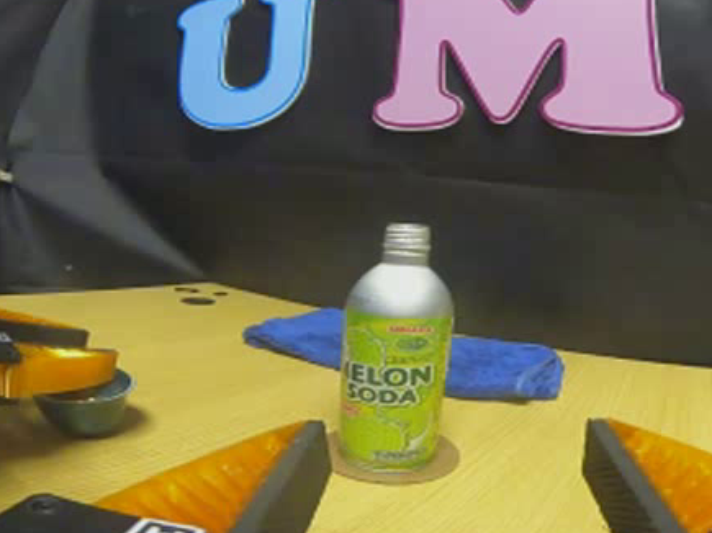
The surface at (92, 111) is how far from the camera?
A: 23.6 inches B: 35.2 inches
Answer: B
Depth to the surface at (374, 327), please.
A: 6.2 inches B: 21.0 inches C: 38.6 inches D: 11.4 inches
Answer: D
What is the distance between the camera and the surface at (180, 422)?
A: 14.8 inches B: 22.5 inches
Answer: A
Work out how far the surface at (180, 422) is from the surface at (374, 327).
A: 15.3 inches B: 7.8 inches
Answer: B
